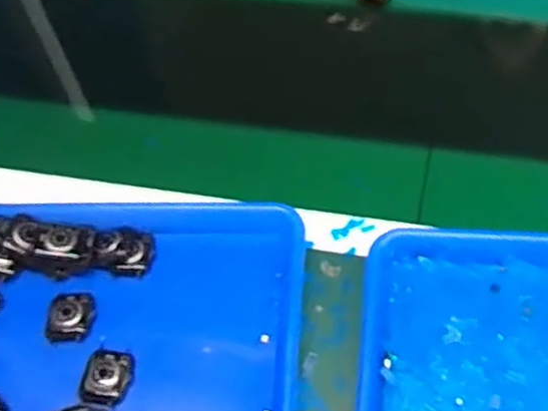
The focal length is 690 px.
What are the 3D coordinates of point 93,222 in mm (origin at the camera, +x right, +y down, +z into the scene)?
(-160, 15, 638)

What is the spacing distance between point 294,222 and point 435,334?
0.153 m

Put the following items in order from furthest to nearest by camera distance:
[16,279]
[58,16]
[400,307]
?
[58,16]
[16,279]
[400,307]

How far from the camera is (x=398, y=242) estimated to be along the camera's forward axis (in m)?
0.592

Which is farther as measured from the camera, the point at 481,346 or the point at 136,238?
the point at 136,238

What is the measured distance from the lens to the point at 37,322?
0.609m

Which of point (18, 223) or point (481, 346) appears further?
point (18, 223)

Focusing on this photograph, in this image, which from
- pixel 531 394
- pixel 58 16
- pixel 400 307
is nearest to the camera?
pixel 531 394

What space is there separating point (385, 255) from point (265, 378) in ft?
0.472

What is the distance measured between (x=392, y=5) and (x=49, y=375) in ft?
1.795

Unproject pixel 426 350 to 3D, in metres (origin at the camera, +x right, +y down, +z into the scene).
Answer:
(0.122, 0.116, 0.543)

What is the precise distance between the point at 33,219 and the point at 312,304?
263 mm

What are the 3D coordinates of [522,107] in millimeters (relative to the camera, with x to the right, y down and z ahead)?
(501, -197, 1360)

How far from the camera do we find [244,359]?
56.6cm

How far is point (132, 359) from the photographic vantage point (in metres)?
0.573

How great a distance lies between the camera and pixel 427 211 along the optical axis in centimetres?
67.8

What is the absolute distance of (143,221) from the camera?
630 millimetres

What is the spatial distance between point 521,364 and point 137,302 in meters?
0.327

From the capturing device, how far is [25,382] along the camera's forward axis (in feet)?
1.900

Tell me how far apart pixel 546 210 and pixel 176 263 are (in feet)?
1.185

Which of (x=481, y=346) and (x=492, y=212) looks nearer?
(x=481, y=346)

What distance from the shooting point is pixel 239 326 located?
58.3cm

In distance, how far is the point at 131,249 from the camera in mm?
629
